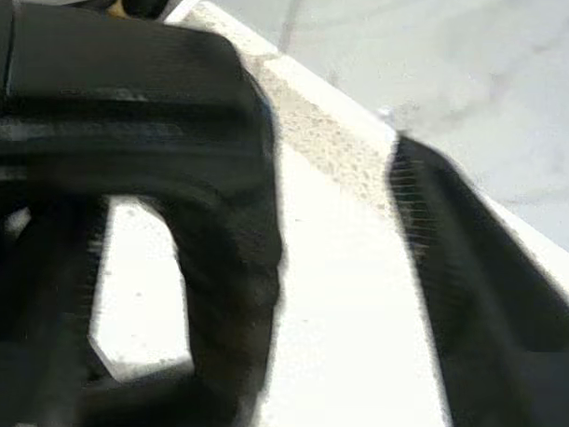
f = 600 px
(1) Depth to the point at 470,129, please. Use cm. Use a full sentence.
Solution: The camera sees the point at 470,129 at a depth of 33.6 centimetres.
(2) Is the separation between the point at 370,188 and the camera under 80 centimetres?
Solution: Yes.
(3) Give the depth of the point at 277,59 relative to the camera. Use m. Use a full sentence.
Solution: Seen from the camera, the point at 277,59 lies at a depth of 0.391 metres.
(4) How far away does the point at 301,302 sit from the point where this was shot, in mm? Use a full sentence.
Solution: The point at 301,302 sits 306 millimetres from the camera.
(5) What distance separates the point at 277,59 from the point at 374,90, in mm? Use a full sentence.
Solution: As the crow flies, the point at 277,59 to the point at 374,90 is 71 millimetres.
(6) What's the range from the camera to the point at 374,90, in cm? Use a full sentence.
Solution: The camera sees the point at 374,90 at a depth of 36.3 centimetres.
